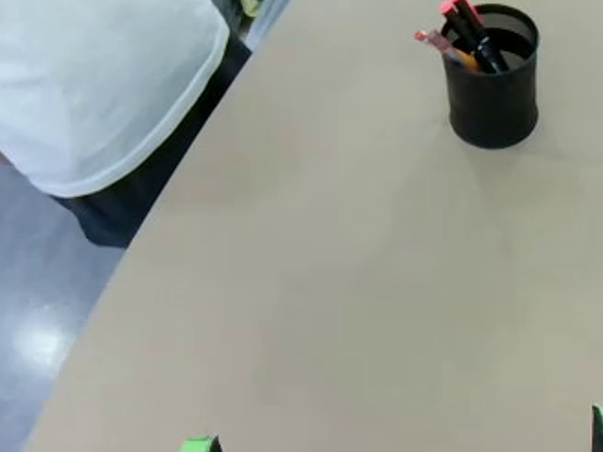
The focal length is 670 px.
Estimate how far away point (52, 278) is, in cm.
178.2
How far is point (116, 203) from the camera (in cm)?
81.5
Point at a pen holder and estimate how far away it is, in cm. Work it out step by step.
Position in the image: (493, 105)
Opposite edges: (447, 76), (534, 76)
Apparent size = 534 − 447 = 87 px
True size ≈ 7.1 cm
Distance from the camera = focal length × true size / apparent size = 670 × 7.1 / 87 = 54.7 cm
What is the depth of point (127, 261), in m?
0.600
